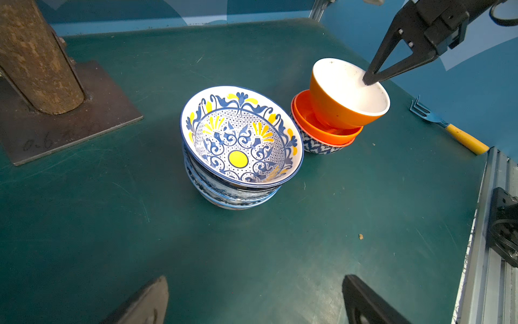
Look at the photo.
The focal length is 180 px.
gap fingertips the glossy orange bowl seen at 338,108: 0.212 m
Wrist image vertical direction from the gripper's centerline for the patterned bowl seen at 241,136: Up
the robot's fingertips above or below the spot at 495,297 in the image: Above
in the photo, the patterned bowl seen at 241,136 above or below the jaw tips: Above
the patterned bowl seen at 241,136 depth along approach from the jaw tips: 0.152 m
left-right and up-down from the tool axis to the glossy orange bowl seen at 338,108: Right 0.105 m / up 0.053 m
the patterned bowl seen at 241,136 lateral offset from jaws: Left 0.017 m
